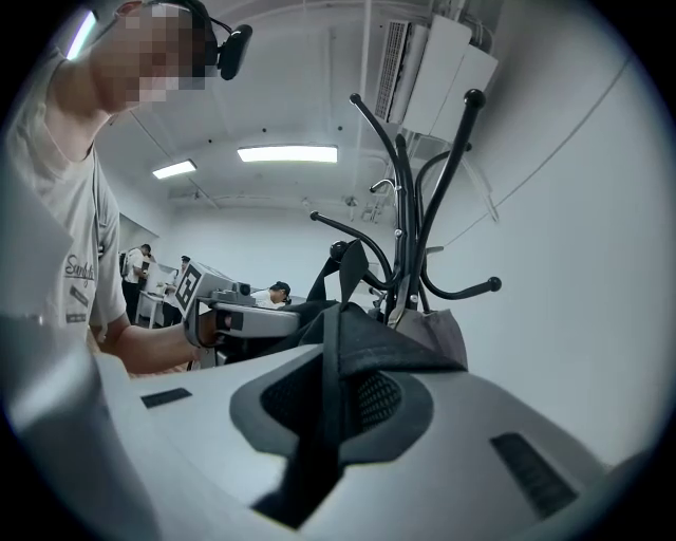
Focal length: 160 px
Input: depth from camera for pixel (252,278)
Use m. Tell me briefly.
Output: The camera's distance to pixel (252,278) comes out to 2.56 meters.
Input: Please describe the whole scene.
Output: A person in a light printed T-shirt and a head-mounted device stands at the left, holding a grey device with a black-and-white marker on it. A black coat rack with ball-tipped hooks stands near a white wall, with dark and grey bags hanging from it. More people are in the background, under bright ceiling lights.
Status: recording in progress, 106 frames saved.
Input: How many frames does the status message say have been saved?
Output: 106 frames
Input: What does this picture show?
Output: A fisheye view of a white room shows a black coat rack with bags hanging on it and a person holding a grey device beside it.
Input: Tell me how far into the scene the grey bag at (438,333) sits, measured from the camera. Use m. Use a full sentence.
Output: The camera sees the grey bag at (438,333) at a depth of 0.14 meters.
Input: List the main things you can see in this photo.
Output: Coat rack, bags, people, ceiling lights, gripper
